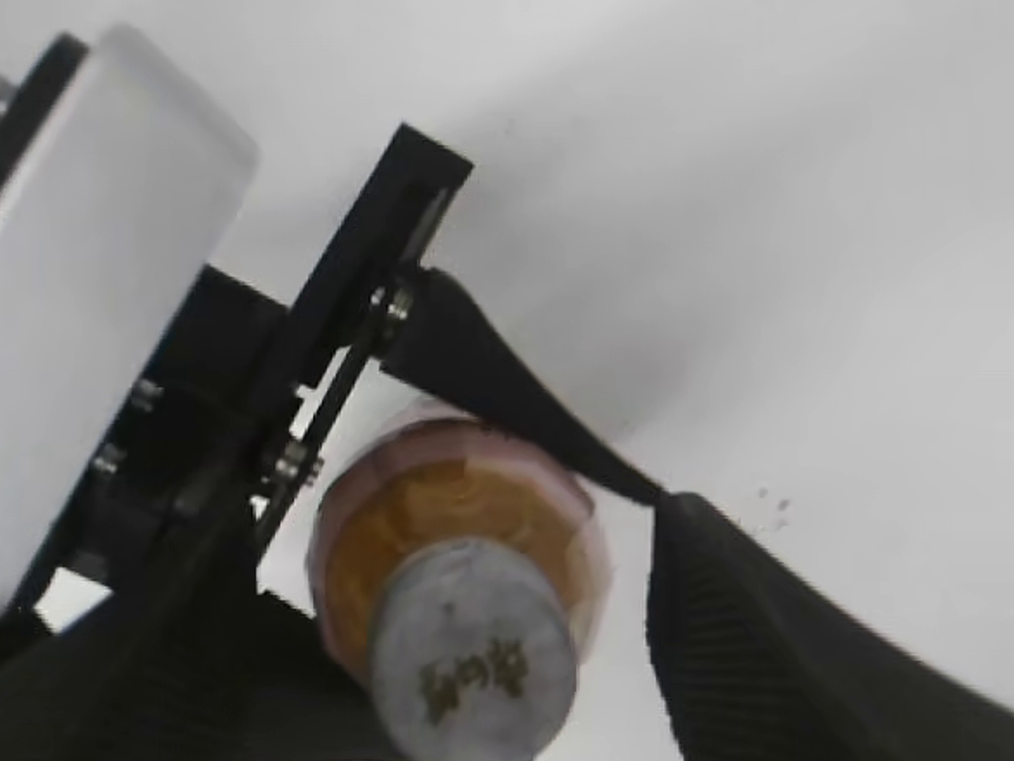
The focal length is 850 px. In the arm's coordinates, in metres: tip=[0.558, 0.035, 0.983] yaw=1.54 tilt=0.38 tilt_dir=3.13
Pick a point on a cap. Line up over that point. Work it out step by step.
Cap: at (476, 677)
Where the gripper would land: (459, 562)
Error right in the image ≈ 0.002 m
Error up in the image ≈ -0.014 m
Image right, in the arm's axes = (cos(yaw), sin(yaw)) = (cos(1.54), sin(1.54)) = (0.031, 1.000)
Image up, in the arm's axes = (-sin(yaw), cos(yaw)) = (-1.000, 0.031)
Move = error right * image right + error up * image up = 0.002 * (0.031, 1.000) + (-0.014) * (-1.000, 0.031) = (0.014, 0.002) m
Target = tip + move = (0.558, 0.035) + (0.014, 0.002) = (0.572, 0.037) m
Length of the move = sqrt(0.014^2 + 0.002^2) = 0.014 m
Lined up before the move (within 0.02 m)? 0.014 < 0.02, so yes
